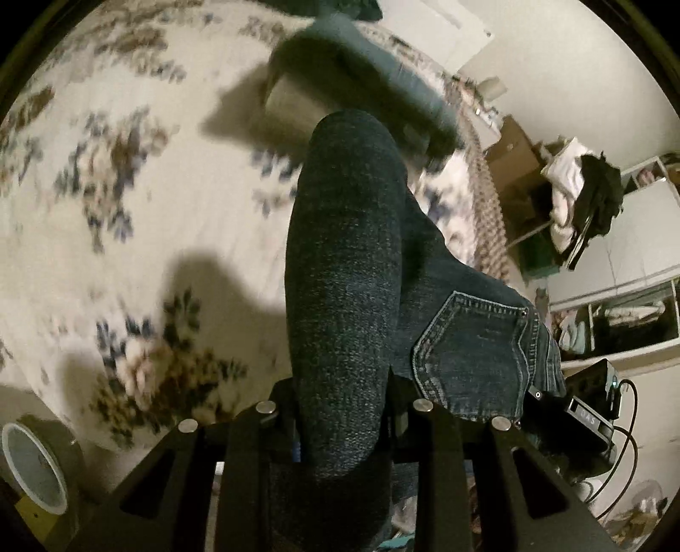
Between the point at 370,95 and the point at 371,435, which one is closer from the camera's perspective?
the point at 371,435

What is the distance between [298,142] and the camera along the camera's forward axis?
359 millimetres

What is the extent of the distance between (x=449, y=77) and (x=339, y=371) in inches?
70.43

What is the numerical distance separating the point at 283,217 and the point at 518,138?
6.457ft

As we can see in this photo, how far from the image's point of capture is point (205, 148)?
293 millimetres

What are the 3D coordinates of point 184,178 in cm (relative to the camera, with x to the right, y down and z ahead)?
(-20.6, -13.8, 27.3)

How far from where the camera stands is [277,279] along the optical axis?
319 millimetres

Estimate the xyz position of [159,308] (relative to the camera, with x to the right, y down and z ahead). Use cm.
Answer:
(-21.0, 2.6, 24.4)

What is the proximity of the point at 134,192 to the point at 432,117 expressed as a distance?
40.4 centimetres

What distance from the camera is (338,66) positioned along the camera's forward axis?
0.732 ft

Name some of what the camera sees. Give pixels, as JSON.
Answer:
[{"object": "dark blue denim pants", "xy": [344, 272]}]

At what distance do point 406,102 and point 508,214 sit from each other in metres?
2.23

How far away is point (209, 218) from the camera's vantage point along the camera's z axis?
0.28m

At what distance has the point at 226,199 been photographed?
0.30 metres

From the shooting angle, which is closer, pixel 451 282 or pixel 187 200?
pixel 451 282

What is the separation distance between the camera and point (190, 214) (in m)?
0.27

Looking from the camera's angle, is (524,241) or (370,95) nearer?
(370,95)

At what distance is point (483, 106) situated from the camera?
4.492 feet
